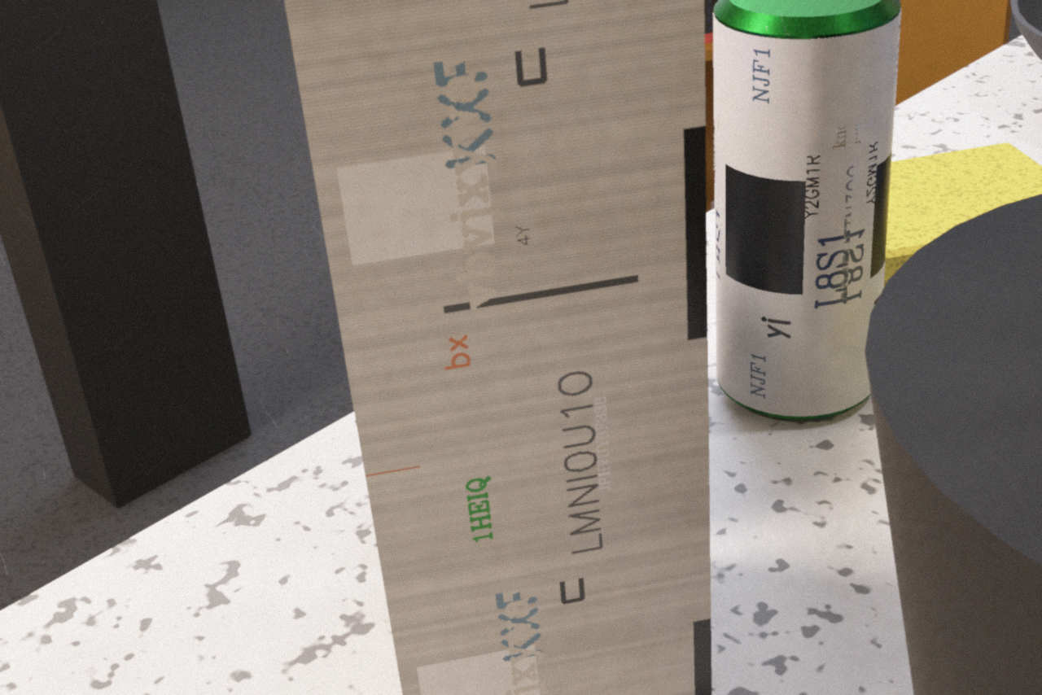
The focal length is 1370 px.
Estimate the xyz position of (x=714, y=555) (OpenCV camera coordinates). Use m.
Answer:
(0.055, 0.059, 0.391)

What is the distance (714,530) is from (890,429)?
0.20 meters

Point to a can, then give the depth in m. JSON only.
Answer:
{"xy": [800, 198], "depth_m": 0.400}

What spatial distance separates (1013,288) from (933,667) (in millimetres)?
67

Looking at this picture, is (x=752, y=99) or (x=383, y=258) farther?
(x=752, y=99)

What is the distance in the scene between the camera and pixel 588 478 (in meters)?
0.28

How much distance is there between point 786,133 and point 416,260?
0.17 metres

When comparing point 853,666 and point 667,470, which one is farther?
point 853,666

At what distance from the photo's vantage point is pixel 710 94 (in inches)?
88.76

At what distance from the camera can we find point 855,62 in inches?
14.96

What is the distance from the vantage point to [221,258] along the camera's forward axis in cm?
233.7

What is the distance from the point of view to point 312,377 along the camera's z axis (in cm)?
198.0

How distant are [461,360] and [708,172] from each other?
2108mm

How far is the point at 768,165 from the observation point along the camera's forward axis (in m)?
0.40

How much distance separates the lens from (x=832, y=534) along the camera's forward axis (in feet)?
1.30

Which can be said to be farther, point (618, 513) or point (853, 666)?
point (853, 666)

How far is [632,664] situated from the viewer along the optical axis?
1.023 feet

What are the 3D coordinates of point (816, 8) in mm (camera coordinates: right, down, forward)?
(82, -94, 382)
